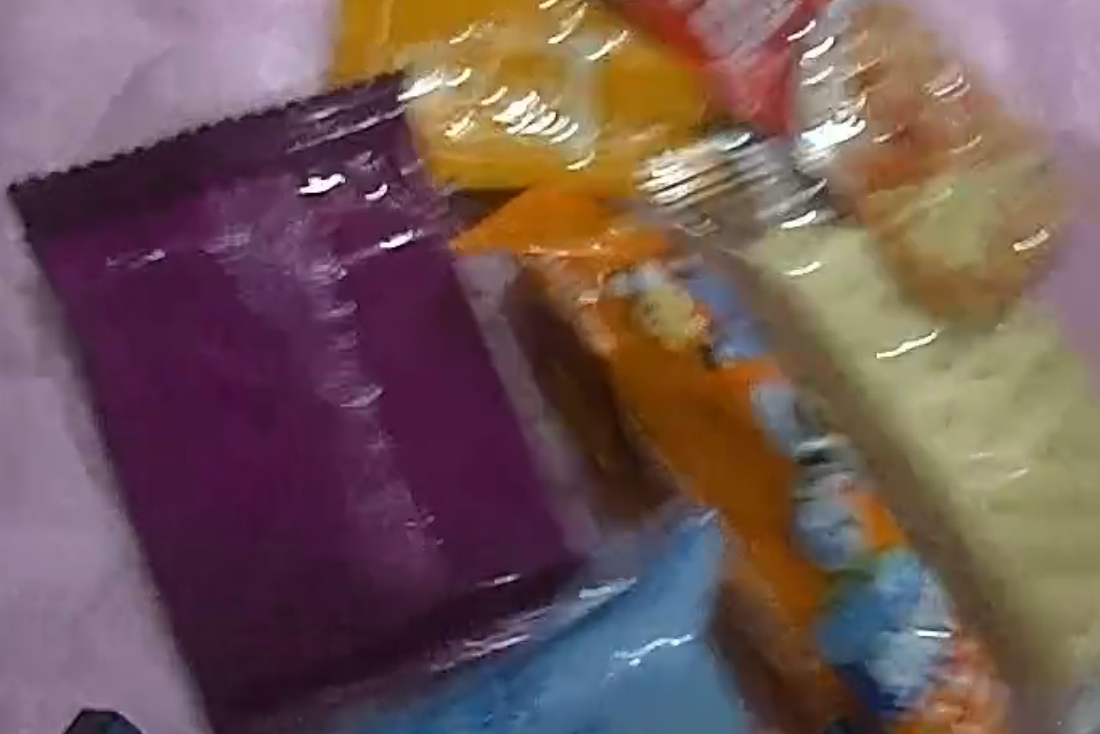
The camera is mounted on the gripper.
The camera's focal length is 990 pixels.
[request] If the image were rotated by two quarter turns, would the purple packet @ x=297, y=405 sit on the left or right?
A. right
B. left
[reply] A. right
[request] Would the purple packet @ x=297, y=405 be left of centre in a horizontally flipped copy of this image?
A. yes
B. no
[reply] B. no
